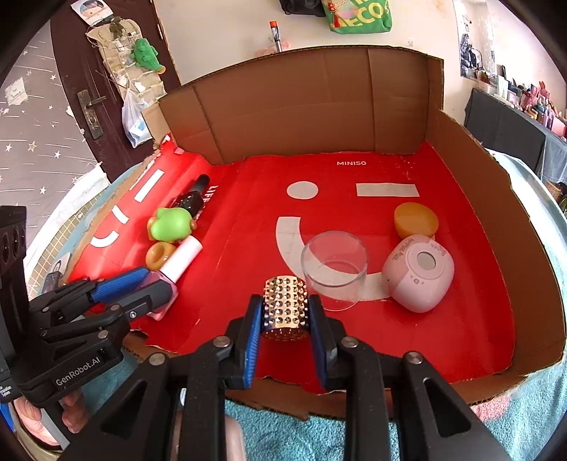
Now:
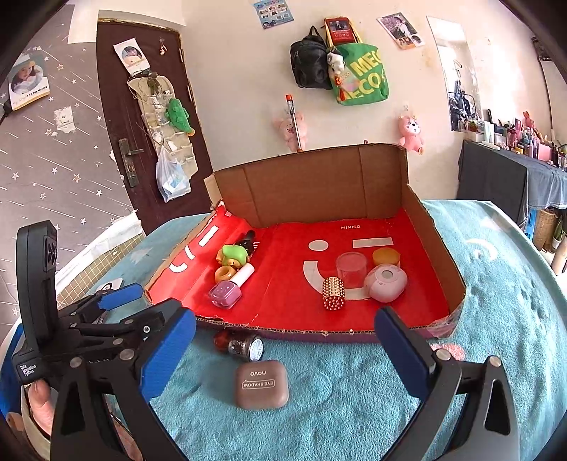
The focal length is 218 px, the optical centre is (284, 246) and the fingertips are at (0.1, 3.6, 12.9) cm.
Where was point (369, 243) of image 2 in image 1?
[382, 190]
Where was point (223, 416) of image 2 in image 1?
out of view
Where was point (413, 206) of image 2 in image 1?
[457, 143]
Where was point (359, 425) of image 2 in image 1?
out of view
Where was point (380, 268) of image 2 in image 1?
[412, 246]
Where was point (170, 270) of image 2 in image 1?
[93, 246]
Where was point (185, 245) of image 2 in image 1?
[112, 205]
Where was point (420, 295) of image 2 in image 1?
[470, 298]
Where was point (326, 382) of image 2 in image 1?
[307, 452]
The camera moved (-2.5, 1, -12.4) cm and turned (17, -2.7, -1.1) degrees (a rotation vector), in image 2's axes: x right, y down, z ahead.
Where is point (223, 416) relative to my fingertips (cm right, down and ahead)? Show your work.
Match in image 1: out of view, so can't triangulate
Depth by eye ≈ 14.9 cm
Right of the camera ≈ -5.6 cm
Down from the camera ≈ 15.6 cm
Offset = (right, down, depth) − fingertips = (-5.6, 15.6, 14.9) − (0.1, 3.6, 12.9) = (-5.7, 12.0, 2.0) cm
Is that point where the fingertips would close? no
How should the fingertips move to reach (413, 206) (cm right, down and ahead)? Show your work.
Match in image 1: (457, 143)
Lens distortion: too large to triangulate
Depth by eye ≈ 26.7 cm
Right of the camera ≈ 18.4 cm
Down from the camera ≈ -5.7 cm
Offset = (right, down, depth) − fingertips = (18.4, -5.7, 26.7) − (0.1, 3.6, 12.9) = (18.3, -9.3, 13.8) cm
Is that point where the fingertips would close? no
